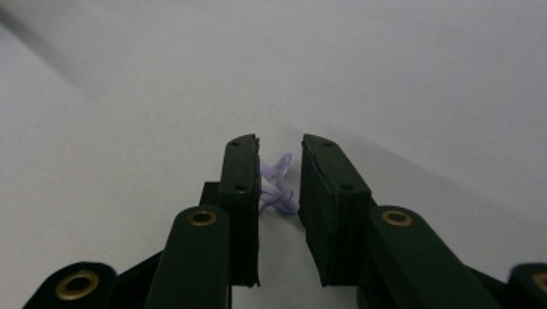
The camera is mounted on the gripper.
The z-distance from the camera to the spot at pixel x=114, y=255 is 124mm.
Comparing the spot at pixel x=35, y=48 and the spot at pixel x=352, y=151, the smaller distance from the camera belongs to the spot at pixel x=352, y=151.
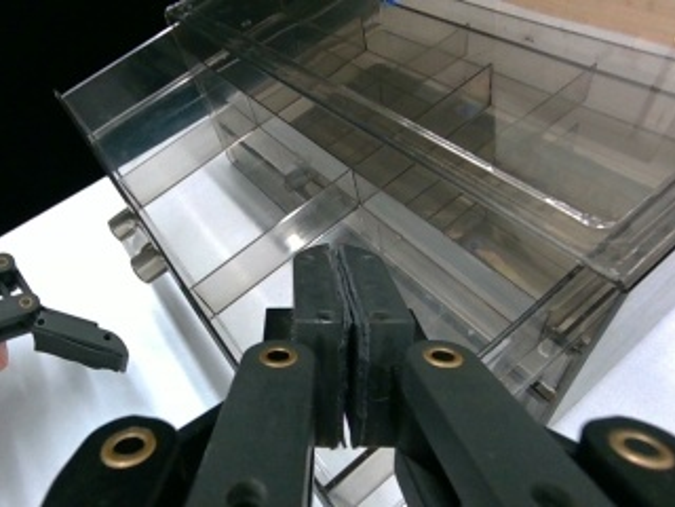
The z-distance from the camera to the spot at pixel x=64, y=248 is 285mm.
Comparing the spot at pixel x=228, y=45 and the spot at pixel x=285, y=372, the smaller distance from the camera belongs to the spot at pixel x=285, y=372.
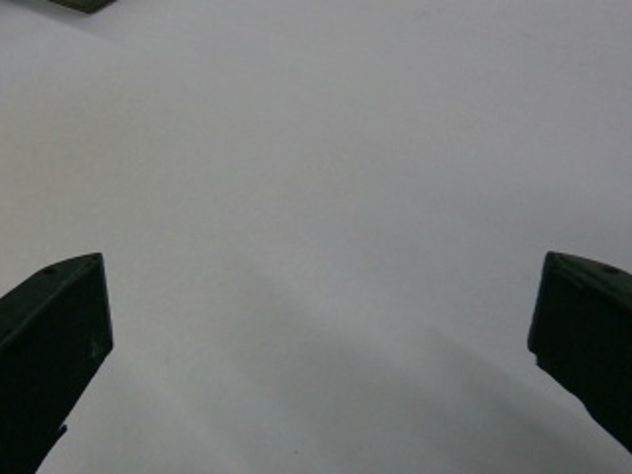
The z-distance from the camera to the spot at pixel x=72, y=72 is 261mm.
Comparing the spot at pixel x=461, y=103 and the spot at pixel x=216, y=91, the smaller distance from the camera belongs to the spot at pixel x=461, y=103.
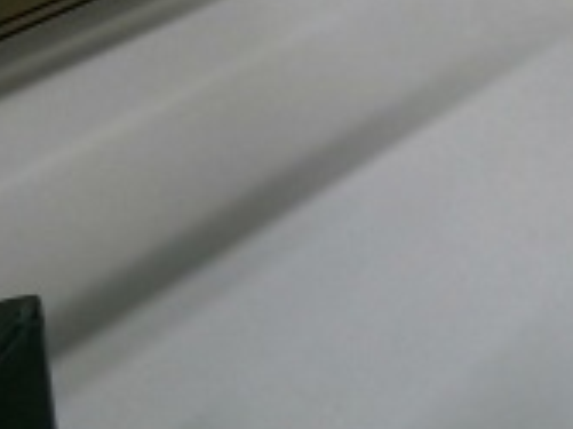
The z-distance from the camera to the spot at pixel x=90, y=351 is 133mm.
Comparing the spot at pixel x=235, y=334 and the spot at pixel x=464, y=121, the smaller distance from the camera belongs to the spot at pixel x=235, y=334.
